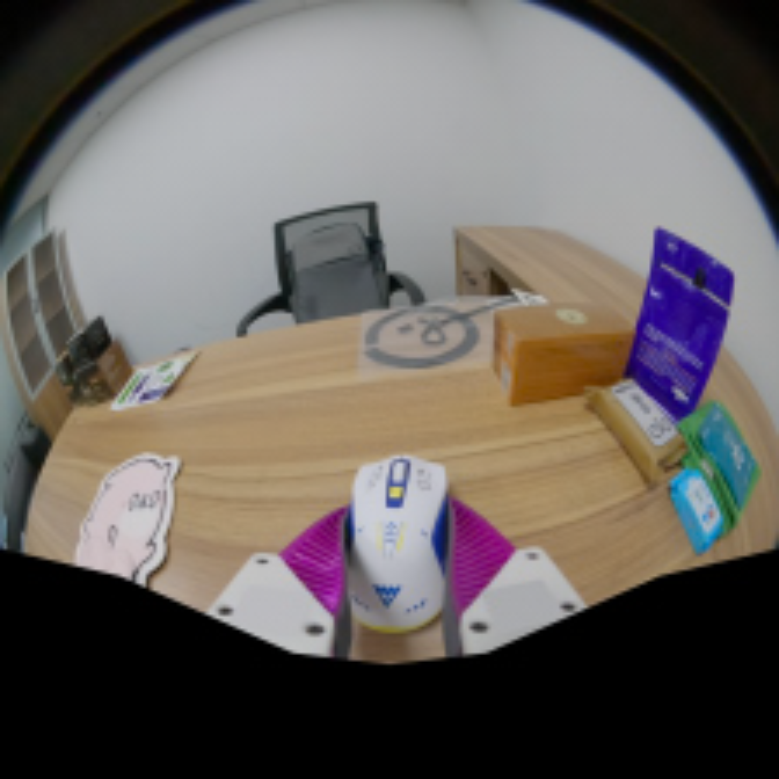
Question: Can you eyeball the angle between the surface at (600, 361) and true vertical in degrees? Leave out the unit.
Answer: 4

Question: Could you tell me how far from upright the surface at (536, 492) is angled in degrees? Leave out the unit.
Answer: 90

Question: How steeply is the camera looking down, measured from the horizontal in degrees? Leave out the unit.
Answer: 39

